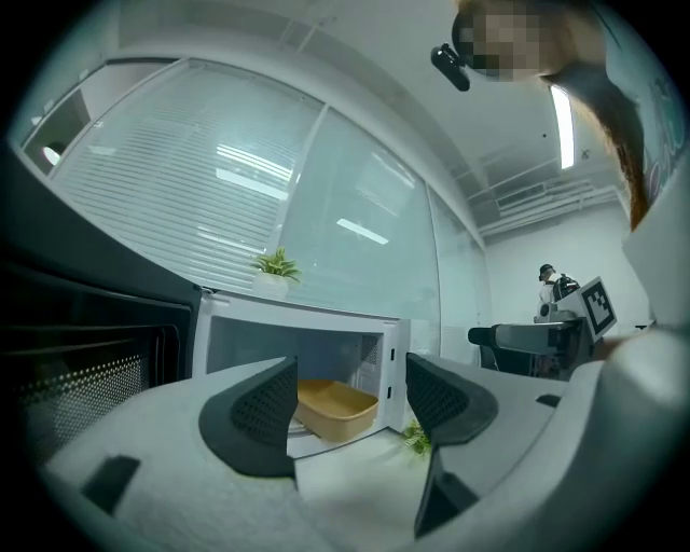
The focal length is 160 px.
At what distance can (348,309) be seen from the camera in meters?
0.61

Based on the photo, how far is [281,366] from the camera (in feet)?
0.25

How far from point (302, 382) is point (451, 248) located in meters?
1.55

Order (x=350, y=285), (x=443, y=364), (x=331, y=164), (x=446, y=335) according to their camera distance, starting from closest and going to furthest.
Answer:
(x=443, y=364)
(x=350, y=285)
(x=331, y=164)
(x=446, y=335)

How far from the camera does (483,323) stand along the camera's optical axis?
169.5 cm

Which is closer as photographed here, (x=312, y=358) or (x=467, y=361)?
(x=312, y=358)

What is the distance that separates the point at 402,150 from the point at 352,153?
0.75 metres

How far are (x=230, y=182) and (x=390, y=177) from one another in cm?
95.1

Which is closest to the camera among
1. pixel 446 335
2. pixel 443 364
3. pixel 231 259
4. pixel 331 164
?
pixel 443 364

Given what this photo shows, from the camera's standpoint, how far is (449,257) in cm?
127.4

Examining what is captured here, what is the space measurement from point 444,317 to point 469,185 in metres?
2.52

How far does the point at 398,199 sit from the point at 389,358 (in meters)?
0.97

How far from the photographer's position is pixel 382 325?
0.30m

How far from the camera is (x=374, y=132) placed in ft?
3.34

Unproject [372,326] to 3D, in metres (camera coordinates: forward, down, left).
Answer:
(0.282, 0.089, -0.042)

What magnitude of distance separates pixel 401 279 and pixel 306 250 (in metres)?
0.51

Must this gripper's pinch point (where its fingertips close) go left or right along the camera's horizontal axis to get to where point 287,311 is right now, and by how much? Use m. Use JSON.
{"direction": "left", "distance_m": 0.088}

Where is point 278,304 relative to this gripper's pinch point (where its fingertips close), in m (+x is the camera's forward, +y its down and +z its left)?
(0.085, -0.017, 0.097)

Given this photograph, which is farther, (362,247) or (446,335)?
(446,335)

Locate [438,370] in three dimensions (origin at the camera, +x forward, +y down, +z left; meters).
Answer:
(0.064, 0.044, -0.041)

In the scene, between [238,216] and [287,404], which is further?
[238,216]

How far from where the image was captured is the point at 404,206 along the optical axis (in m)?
1.00

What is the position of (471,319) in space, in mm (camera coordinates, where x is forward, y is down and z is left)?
(1406, 445, -1250)

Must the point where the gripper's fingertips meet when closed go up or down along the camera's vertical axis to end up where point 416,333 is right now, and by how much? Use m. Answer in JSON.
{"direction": "down", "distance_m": 0.064}

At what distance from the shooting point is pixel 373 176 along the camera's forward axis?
0.88 m

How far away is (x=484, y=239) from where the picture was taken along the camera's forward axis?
8.418ft

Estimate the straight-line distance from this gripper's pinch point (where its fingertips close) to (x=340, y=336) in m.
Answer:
0.31
